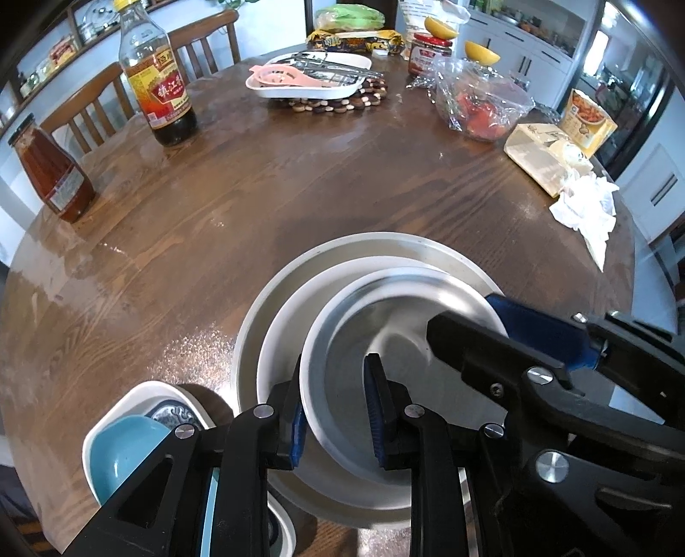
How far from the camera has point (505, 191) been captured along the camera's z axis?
0.227 metres

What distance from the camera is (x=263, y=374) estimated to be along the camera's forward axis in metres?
0.099

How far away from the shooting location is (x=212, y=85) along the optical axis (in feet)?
1.098

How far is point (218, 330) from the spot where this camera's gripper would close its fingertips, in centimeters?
9.4

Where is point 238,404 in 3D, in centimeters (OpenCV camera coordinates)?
(-4.2, 4.5, 9.6)

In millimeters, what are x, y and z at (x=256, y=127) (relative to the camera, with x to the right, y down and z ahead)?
(-102, -200, 262)

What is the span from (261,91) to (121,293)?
0.854ft

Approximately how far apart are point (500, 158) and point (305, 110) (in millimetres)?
251

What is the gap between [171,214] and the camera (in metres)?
0.211

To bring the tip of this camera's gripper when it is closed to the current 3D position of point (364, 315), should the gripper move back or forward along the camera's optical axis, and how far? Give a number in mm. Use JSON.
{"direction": "back", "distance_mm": 22}

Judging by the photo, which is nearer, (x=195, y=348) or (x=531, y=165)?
(x=195, y=348)

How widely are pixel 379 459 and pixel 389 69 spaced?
54.7cm

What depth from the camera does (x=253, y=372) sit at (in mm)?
102

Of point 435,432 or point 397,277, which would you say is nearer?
point 435,432

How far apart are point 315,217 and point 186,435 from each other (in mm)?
180

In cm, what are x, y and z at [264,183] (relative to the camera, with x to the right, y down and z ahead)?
(-6.9, -10.1, 22.2)

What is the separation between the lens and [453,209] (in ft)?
0.697

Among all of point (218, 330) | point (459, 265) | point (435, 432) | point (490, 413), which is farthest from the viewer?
point (218, 330)

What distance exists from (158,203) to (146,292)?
105 millimetres

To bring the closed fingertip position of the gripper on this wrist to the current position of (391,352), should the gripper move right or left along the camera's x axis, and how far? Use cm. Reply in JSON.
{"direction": "right", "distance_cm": 2.5}

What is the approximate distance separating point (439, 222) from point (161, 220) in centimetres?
25.9

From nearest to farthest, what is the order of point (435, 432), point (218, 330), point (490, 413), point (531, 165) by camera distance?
point (435, 432) < point (490, 413) < point (218, 330) < point (531, 165)

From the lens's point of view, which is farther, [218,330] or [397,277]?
[218,330]

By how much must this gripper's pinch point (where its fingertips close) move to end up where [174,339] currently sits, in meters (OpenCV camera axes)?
(-0.122, -0.001, 0.035)

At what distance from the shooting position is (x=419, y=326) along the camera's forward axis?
0.396ft

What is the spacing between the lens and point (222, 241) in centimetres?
19.7

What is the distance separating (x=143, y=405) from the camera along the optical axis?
0.130 m
